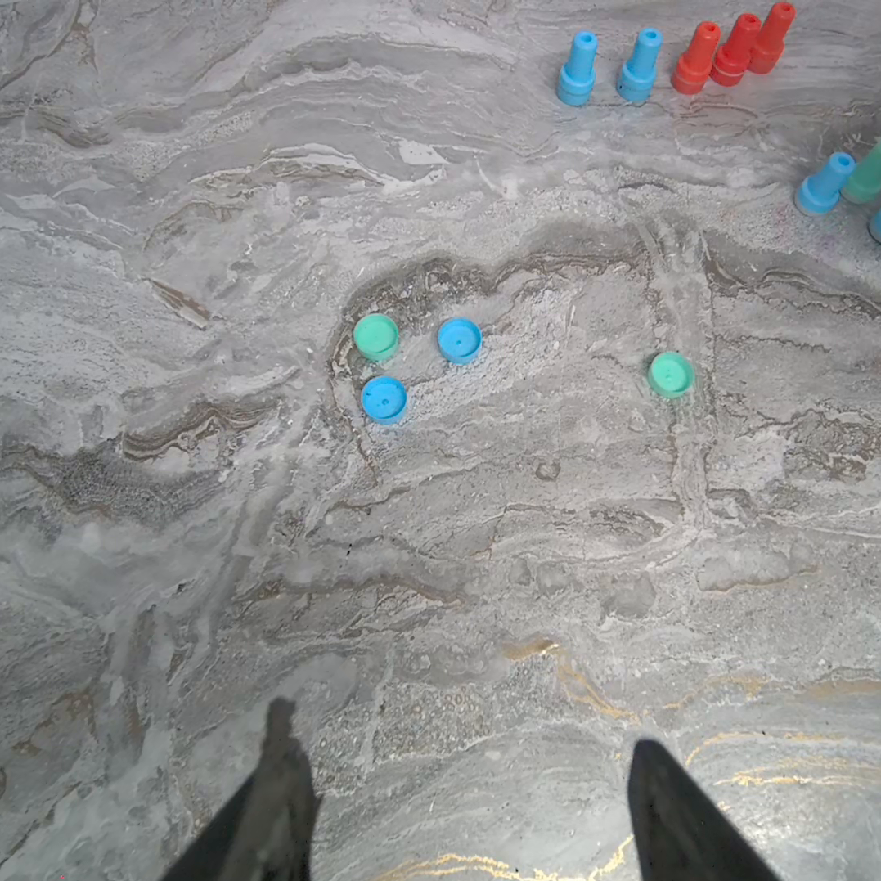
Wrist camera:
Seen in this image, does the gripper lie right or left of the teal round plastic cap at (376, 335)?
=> Right.
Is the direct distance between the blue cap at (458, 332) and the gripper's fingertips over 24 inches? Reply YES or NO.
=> NO.
